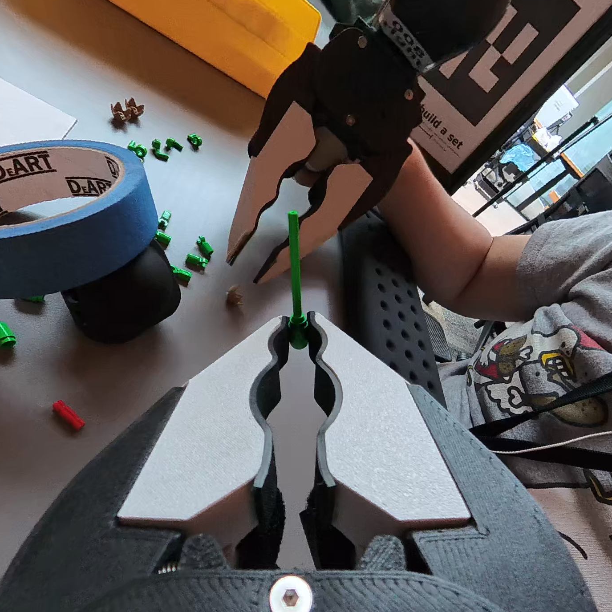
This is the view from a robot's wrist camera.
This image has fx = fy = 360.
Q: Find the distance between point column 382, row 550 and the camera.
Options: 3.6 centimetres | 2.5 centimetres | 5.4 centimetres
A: 5.4 centimetres
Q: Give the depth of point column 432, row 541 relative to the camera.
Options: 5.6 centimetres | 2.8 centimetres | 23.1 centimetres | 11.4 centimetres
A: 5.6 centimetres
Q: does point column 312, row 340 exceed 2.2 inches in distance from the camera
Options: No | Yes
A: Yes
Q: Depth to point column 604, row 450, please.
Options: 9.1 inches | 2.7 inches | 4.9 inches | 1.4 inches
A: 9.1 inches
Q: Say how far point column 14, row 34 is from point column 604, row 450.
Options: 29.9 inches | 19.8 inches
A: 19.8 inches
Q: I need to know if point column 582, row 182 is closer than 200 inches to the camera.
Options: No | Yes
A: Yes
